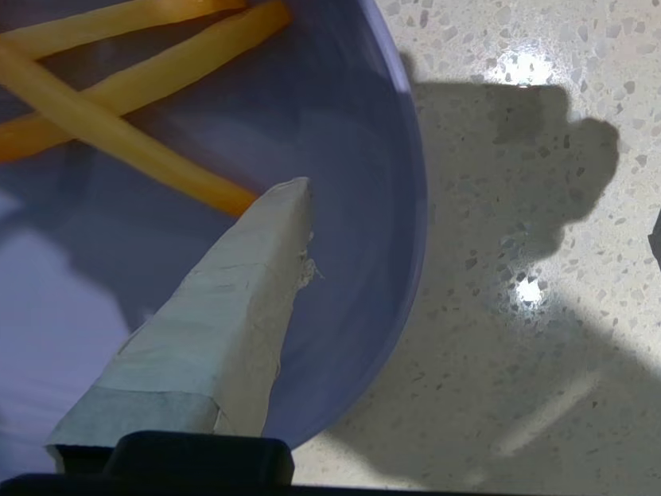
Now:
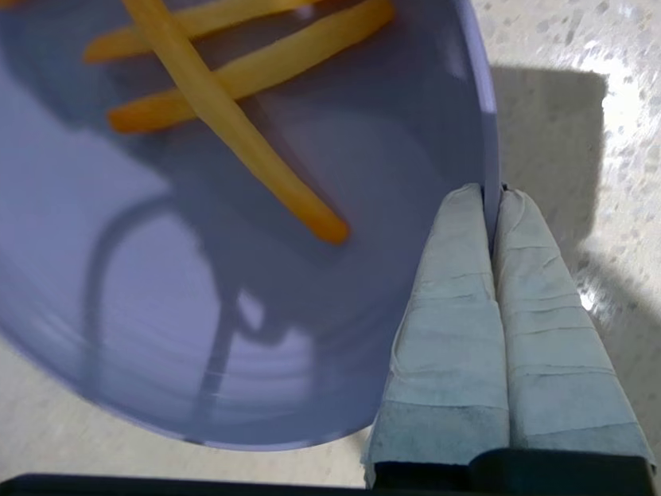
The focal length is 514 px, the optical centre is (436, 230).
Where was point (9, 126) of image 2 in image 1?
out of view
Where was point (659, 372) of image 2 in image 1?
[563, 367]
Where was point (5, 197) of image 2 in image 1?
out of view
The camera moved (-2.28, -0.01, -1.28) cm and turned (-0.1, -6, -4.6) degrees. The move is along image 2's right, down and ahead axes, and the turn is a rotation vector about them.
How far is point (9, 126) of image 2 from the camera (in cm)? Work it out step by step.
Match in image 1: out of view, so can't triangulate
Estimated depth ≈ 17.5 cm
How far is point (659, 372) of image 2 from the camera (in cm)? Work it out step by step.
Match in image 1: (563, 367)
Lens distortion: small
Corrected for the turn = (563, 367) rotated by (0.1, 6, 4.6) degrees = (610, 383)
Disparity in x = 610 - 659 = -49 px
Pixels from centre = 610 - 436 = 174 px
Depth = (focal length × move right - pixels from centre × move ahead) / disparity = (514 × (-2.28) - 174 × (-1.28)) / (-49) = (-1171.92 - (-222.72)) / (-49) = -949.2 / (-49) = 19.4 cm
